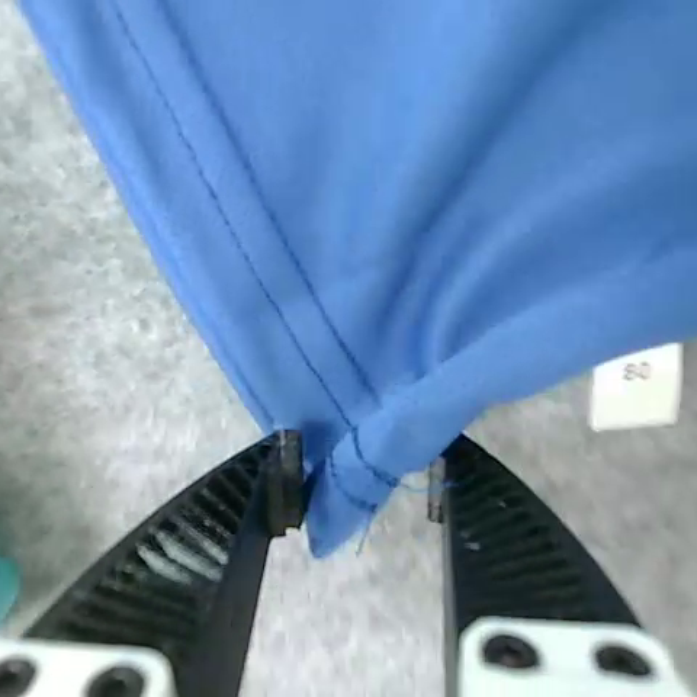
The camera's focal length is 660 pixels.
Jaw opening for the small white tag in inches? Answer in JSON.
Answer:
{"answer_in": 0.7}
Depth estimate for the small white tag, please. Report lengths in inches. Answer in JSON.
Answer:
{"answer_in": 5.2}
